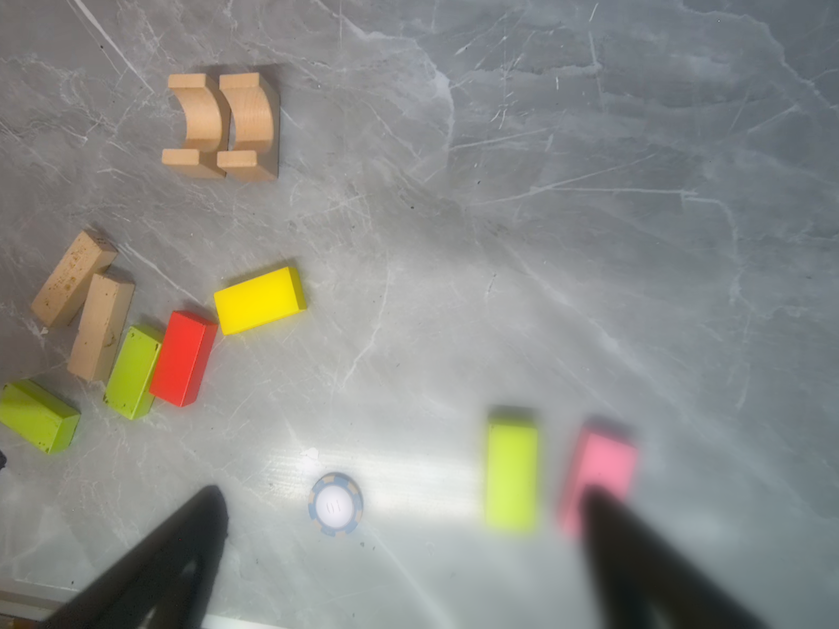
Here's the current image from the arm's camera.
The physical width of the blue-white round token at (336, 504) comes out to 40 millimetres.
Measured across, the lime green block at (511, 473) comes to 31 millimetres.
